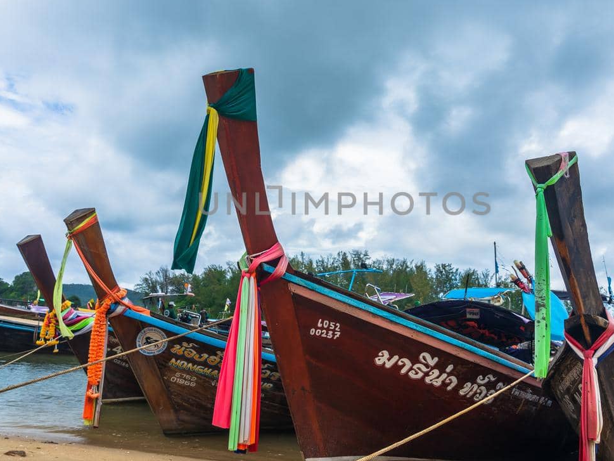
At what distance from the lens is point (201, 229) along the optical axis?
5.43 m

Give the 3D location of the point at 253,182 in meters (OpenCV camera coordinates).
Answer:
(-0.49, -0.44, 5.47)

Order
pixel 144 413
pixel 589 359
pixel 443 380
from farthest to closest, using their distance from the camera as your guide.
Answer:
1. pixel 144 413
2. pixel 443 380
3. pixel 589 359

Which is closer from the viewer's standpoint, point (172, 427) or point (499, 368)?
point (499, 368)

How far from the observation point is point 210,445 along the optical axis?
8.67 metres

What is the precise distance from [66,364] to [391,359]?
23.5 meters

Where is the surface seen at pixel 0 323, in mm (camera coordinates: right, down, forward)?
(-10887, 3300, 22018)

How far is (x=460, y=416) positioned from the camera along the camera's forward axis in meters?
6.46

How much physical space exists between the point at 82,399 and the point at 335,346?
1031 centimetres

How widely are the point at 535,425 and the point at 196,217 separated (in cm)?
489

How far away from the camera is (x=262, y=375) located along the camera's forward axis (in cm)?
969

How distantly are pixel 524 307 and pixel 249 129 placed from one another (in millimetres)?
6636

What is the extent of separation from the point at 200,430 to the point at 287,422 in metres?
1.45

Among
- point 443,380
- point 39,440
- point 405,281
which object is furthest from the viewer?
point 405,281

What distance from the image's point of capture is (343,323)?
574 cm

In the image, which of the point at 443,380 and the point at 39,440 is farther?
the point at 39,440

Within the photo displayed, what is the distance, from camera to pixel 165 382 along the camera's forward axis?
916cm

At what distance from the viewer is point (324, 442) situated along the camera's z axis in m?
5.88

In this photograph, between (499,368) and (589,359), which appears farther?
(499,368)

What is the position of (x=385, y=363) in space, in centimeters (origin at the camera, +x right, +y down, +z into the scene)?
(79, 132, 590)

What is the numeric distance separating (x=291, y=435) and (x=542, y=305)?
6.57m

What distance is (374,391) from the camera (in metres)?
5.97

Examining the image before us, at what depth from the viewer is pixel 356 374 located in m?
5.87
